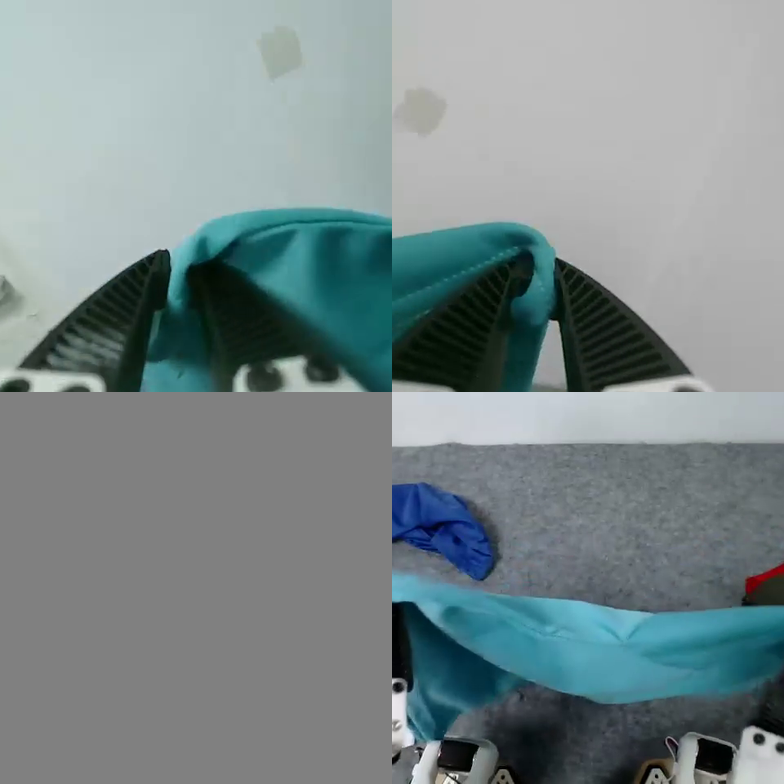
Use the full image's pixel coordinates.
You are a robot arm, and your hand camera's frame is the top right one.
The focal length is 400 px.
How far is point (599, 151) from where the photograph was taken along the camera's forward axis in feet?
1.983

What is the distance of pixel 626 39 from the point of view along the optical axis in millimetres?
580

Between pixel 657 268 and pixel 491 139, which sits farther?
pixel 657 268

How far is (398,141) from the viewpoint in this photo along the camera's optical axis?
53.5cm

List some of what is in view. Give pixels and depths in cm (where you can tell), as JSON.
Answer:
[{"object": "pale wall", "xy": [676, 110], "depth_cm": 60.7}, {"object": "teal shirt", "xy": [392, 283]}]

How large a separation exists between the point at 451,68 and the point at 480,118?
2.98 inches

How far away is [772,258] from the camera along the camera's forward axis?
2.053 ft

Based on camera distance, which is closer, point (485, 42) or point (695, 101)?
point (485, 42)

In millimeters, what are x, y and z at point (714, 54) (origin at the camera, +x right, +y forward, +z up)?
(185, 600, 208)

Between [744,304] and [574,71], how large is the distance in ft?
1.409

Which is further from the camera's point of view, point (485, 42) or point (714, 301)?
point (714, 301)

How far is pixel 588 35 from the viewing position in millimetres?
572

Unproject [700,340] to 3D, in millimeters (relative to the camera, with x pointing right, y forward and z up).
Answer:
(170, 621, -219)

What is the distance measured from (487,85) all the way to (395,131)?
13.9 cm

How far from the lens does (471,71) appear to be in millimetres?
545

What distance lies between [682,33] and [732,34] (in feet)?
0.242

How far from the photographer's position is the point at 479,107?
1.829 ft

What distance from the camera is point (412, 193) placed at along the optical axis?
55.4 cm
